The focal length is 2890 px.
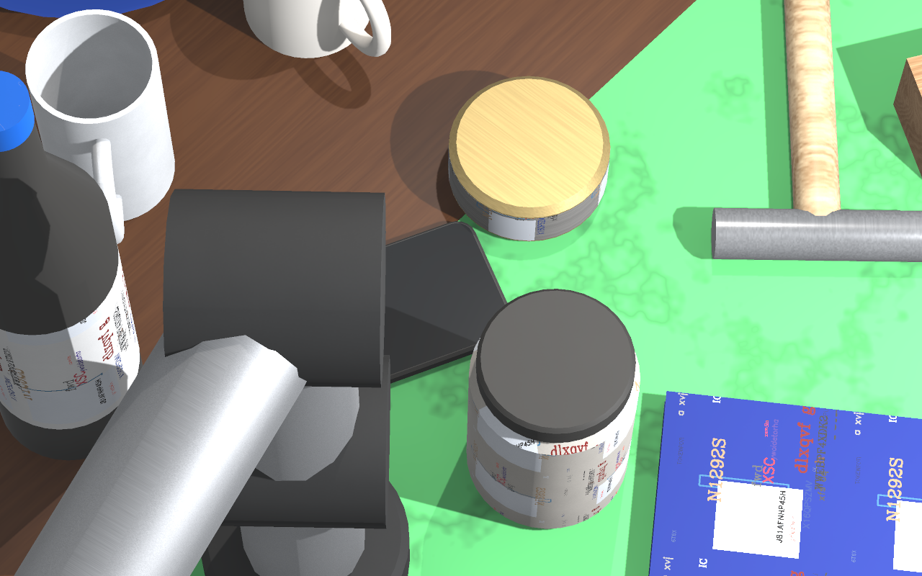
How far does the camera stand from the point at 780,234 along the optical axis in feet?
4.934

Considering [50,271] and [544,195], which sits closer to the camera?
[50,271]

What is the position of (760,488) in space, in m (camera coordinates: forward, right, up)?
(1.453, 0.150, -0.101)

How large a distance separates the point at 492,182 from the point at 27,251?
0.305 metres

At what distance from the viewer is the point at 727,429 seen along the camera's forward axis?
146.7 cm

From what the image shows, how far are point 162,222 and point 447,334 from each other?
0.166 m

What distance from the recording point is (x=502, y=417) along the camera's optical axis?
1359mm

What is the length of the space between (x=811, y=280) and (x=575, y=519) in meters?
0.190

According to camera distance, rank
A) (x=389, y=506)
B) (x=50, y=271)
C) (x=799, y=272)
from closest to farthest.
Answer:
(x=50, y=271) < (x=389, y=506) < (x=799, y=272)

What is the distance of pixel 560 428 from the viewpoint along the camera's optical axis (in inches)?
53.14

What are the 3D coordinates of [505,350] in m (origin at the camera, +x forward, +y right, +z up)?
(1.367, 0.021, -0.029)

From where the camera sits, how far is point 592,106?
1528 mm

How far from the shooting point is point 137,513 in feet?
3.677

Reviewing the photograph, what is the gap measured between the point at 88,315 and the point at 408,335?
0.212 m

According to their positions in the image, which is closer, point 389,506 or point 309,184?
point 389,506

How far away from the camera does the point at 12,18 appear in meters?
1.585

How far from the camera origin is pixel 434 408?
1.486m
